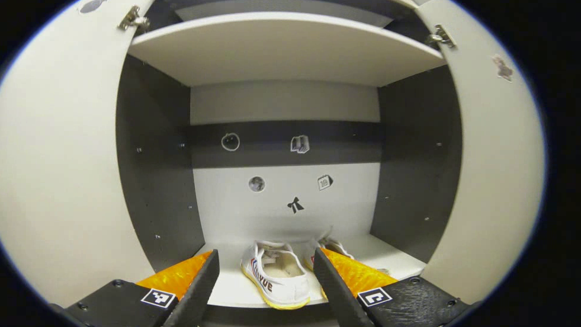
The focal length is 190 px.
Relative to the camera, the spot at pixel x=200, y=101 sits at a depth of 39.0 centimetres.
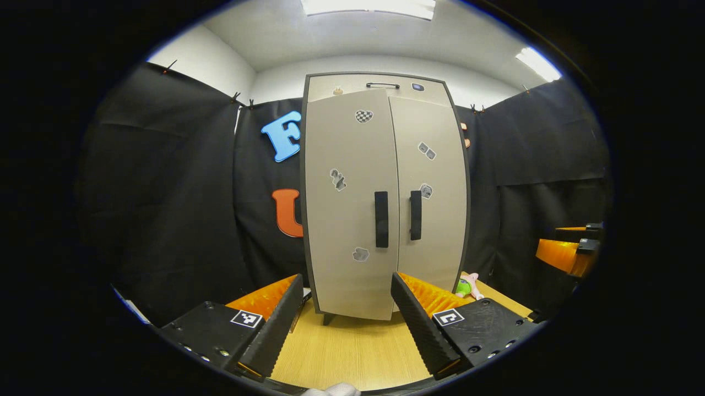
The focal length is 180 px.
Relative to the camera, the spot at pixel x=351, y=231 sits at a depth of 41.4 centimetres.
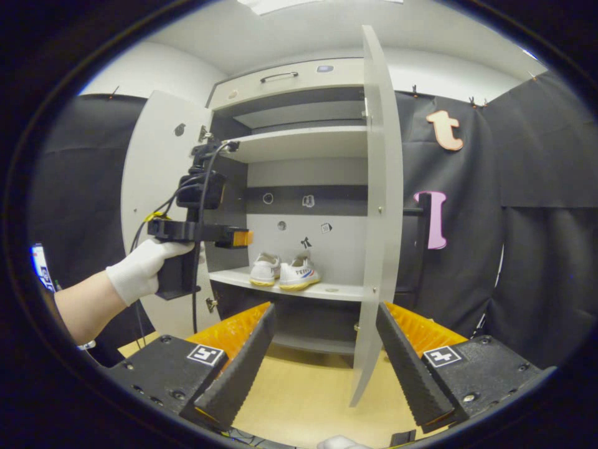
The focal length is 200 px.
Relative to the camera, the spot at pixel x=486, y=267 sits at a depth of 67.5 centimetres.
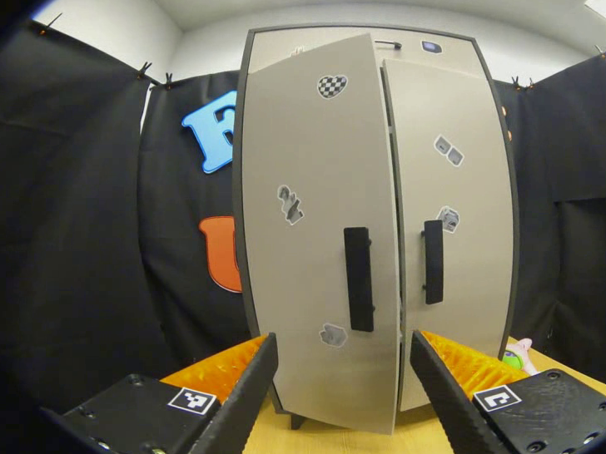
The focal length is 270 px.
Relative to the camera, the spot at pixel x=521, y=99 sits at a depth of 78.0 centimetres.
